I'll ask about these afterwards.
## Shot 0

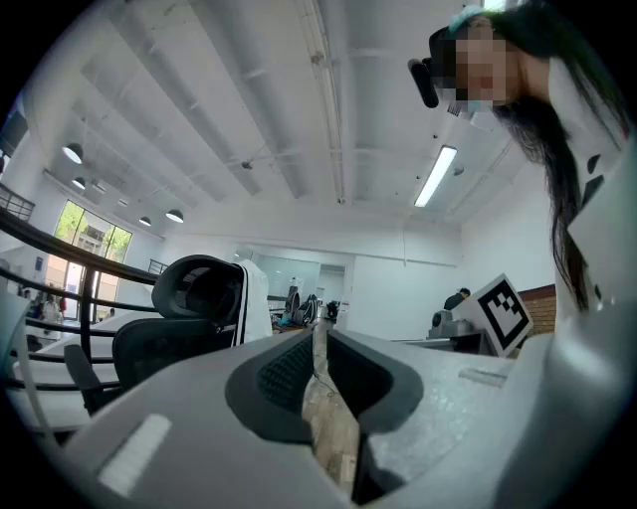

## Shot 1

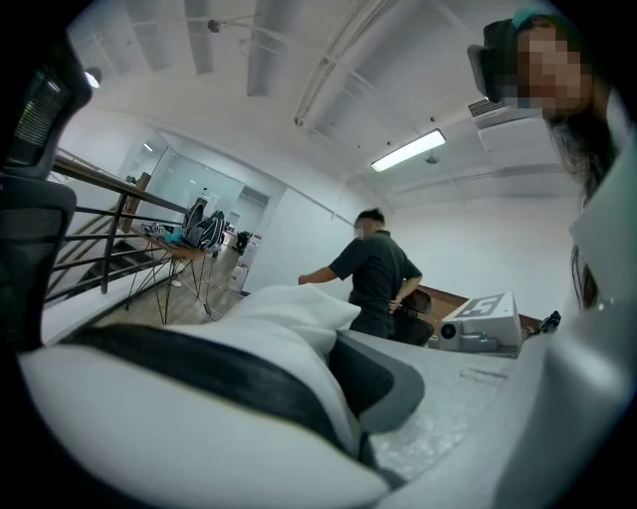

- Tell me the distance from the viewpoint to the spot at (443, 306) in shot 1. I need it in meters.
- Maybe 1.84 m.
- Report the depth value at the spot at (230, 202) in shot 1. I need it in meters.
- I'd say 3.52 m.
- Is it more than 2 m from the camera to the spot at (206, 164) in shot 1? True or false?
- True
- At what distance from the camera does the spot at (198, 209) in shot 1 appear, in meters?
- I'd estimate 1.21 m.
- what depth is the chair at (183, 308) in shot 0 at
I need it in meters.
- The depth is 0.27 m.
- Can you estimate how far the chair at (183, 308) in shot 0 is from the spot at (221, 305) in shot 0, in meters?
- About 0.10 m, straight-line.
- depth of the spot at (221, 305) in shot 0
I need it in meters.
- That's 0.34 m.
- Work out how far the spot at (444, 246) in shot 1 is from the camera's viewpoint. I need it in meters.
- Depth: 2.12 m.
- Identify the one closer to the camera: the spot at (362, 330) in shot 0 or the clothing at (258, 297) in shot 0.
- It looks like the clothing at (258, 297) in shot 0 is nearer.
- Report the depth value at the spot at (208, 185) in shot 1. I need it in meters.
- Roughly 3.21 m.
